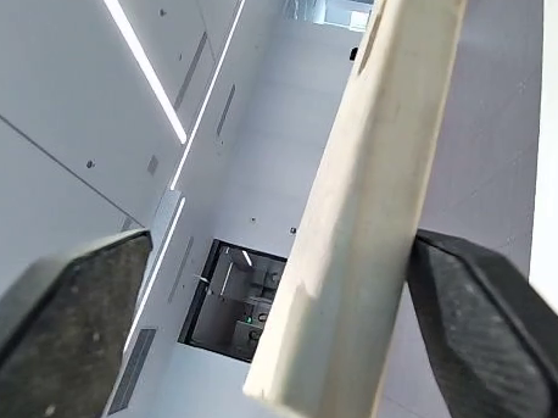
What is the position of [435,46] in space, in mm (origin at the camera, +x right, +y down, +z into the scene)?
(42, -43, 100)

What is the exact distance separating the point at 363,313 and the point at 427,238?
0.080 ft

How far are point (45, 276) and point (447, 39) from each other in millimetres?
112

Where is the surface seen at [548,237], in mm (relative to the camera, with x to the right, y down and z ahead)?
(335, 35, 441)

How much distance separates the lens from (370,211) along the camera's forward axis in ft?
0.27

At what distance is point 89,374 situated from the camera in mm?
72

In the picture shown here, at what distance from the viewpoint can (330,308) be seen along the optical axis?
7.5 cm

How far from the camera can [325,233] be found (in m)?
0.08

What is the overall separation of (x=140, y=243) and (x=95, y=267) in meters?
0.02

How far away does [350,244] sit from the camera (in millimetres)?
79

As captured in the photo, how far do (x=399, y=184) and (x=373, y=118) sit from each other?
0.056 feet

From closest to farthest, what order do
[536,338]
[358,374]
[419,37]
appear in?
[536,338] < [358,374] < [419,37]

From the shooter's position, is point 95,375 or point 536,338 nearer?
point 536,338

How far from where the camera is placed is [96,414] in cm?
7.5

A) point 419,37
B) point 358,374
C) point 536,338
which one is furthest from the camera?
point 419,37

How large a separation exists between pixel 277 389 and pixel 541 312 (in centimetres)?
4.9

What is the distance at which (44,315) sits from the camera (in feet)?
0.20

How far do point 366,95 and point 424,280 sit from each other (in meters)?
0.05

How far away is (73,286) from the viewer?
6.7 centimetres

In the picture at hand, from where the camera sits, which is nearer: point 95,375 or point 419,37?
point 95,375

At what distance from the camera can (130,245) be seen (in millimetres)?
87

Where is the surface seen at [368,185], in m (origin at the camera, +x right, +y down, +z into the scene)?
(0.020, -0.005, 0.083)
